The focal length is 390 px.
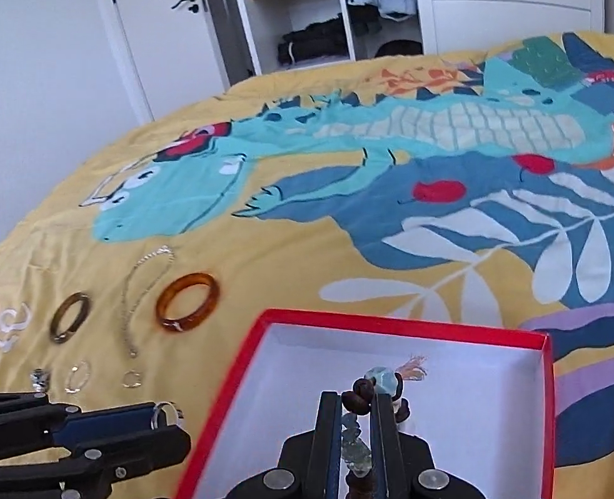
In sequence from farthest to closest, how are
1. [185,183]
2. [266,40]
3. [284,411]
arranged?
[266,40], [185,183], [284,411]

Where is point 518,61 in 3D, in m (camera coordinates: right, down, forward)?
(0.495, -0.488, 0.769)

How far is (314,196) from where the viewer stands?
0.471 metres

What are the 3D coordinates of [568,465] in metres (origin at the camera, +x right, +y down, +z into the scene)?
(0.154, 0.125, 0.163)

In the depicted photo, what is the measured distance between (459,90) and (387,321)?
632 mm

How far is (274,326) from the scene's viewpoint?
286 millimetres

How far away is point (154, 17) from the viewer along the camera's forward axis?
5.710 feet

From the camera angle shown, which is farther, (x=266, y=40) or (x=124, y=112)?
(x=124, y=112)

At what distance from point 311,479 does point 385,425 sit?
2.7 centimetres

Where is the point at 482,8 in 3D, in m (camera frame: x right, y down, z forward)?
(0.593, -0.918, 1.111)

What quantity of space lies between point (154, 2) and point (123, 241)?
185.9cm

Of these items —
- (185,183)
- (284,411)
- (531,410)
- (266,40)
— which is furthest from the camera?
(266,40)

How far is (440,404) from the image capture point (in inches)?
8.84

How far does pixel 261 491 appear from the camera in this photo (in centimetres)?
6.5

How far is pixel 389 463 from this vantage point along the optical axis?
7.5 cm

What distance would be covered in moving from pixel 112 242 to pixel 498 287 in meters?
0.522

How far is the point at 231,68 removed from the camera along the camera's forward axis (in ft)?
5.921

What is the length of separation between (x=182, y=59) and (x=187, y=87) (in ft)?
0.575

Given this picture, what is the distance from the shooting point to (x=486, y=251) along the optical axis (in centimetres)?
31.5

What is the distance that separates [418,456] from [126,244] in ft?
1.746

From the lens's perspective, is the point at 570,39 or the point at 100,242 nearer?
the point at 100,242

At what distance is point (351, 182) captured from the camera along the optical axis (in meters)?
0.475

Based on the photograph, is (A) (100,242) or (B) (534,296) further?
(A) (100,242)
